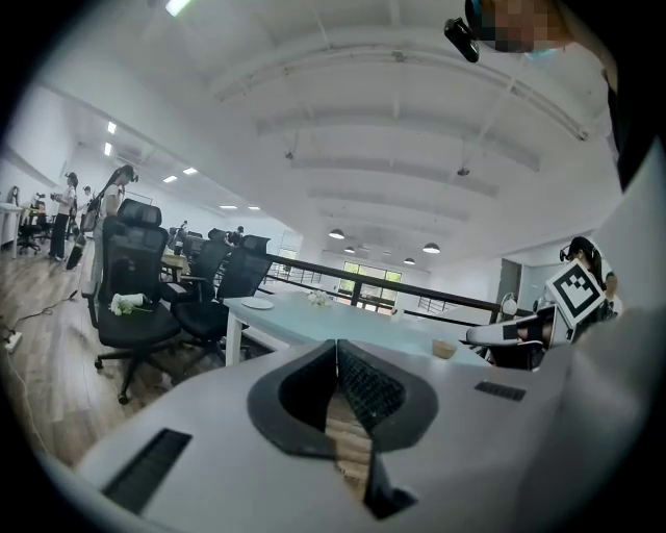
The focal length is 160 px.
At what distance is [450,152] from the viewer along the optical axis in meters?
2.14

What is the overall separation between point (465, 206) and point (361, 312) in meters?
4.43

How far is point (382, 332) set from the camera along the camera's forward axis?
0.71 meters

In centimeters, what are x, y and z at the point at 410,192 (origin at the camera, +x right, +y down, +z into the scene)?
(204.0, -196.4, 366.1)

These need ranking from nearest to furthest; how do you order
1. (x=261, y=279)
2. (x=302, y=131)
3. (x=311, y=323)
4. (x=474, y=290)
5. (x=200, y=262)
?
(x=311, y=323) < (x=261, y=279) < (x=200, y=262) < (x=302, y=131) < (x=474, y=290)

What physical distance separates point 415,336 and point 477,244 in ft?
14.54

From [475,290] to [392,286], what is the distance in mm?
3967

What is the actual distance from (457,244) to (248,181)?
6046 millimetres

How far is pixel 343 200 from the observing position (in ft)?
15.56

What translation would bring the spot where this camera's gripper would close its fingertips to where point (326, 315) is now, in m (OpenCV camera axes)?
(-0.043, 0.206, 0.689)

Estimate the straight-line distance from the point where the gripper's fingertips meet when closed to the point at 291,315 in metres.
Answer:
0.61

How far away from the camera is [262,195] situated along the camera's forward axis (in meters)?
3.40

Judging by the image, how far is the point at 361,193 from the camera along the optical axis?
14.266 ft

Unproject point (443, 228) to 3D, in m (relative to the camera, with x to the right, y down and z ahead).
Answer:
(3.623, -1.247, 4.439)

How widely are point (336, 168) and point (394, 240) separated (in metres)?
3.81

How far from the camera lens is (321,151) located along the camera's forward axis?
3.13 m

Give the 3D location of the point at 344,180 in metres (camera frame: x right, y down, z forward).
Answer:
(0.333, -2.384, 4.020)

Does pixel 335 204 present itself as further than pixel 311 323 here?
Yes

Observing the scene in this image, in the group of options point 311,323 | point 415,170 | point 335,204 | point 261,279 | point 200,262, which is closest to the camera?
point 311,323

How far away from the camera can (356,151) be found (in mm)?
2970

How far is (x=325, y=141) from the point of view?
2.78 m

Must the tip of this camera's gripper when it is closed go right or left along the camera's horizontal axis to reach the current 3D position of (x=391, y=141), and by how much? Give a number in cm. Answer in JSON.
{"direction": "right", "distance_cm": 111.2}

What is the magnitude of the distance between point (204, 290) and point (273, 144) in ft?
11.12

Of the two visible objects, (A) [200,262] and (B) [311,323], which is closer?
(B) [311,323]

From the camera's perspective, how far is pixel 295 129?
7.965 ft

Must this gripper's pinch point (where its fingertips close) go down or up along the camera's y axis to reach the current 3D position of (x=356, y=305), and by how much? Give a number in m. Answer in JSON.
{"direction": "down", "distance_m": 0.294}

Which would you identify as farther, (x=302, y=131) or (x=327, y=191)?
(x=327, y=191)
